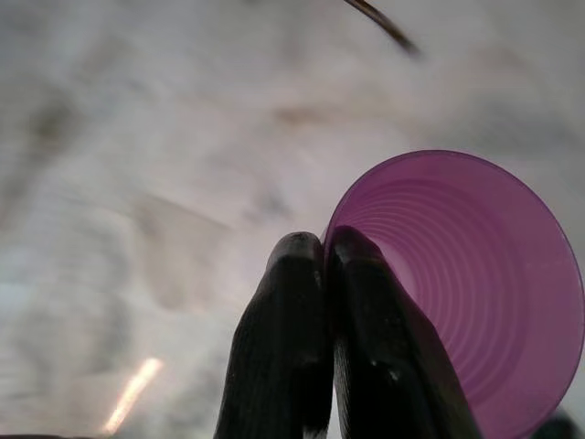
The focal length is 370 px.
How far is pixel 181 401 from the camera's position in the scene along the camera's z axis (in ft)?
2.64

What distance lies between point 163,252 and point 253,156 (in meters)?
0.32

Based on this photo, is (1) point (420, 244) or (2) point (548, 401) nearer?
(2) point (548, 401)

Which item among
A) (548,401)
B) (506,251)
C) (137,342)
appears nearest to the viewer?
(548,401)

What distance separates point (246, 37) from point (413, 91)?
1.571ft

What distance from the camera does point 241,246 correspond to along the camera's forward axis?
0.83 m

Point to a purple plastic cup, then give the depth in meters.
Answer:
(476,283), 0.129 meters

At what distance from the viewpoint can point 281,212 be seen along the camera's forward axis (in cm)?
81.7

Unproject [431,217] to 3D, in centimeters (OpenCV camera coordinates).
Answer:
(5.0, 0.0, 13.6)

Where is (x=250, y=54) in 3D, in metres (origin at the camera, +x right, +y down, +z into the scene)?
(-0.117, -0.428, 0.972)

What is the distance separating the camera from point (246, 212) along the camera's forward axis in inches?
33.38

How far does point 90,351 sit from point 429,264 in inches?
40.24

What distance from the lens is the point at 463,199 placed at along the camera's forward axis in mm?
124

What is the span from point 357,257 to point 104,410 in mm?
1024

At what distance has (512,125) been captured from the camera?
0.81 meters

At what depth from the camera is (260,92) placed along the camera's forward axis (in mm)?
925

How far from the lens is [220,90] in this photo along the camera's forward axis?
982 millimetres

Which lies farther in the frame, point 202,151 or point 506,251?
point 202,151
